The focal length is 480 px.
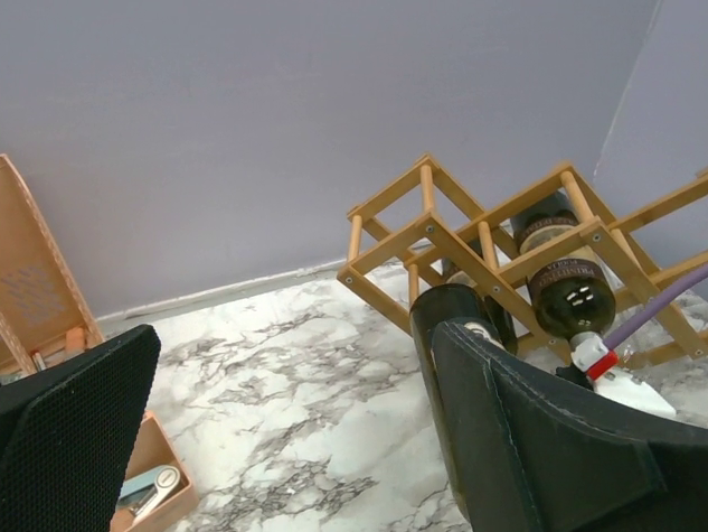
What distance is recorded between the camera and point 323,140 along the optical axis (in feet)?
2.15

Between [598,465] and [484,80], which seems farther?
[484,80]

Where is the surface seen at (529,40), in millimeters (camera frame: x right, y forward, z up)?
(241, 688, 310)

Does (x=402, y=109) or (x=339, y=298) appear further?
(x=339, y=298)

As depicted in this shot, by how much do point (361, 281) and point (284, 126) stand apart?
241 millimetres

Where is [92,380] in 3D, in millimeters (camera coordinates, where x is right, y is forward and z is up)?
(-57, 101, -25)

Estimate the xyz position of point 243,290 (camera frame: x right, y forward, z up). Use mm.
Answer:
(-170, 728, -38)

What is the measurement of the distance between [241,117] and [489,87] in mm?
360

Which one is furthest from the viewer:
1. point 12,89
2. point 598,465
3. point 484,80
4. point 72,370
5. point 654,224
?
point 654,224

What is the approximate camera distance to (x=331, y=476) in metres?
0.51

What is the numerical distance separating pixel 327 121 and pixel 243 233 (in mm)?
198

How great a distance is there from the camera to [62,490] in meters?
0.09

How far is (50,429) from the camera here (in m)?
0.09

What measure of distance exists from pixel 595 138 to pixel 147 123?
72.9 cm

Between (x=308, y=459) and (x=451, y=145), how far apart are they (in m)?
0.49

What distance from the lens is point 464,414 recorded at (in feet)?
0.41

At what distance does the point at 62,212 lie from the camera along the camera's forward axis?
1.872ft

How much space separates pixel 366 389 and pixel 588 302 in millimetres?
268

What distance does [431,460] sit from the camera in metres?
0.53

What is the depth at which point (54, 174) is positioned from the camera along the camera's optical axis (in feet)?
1.77

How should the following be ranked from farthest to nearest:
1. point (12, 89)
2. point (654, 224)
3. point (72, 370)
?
point (654, 224)
point (12, 89)
point (72, 370)

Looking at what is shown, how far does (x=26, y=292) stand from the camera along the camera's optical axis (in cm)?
56.3

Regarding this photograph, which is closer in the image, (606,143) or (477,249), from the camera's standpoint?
(477,249)
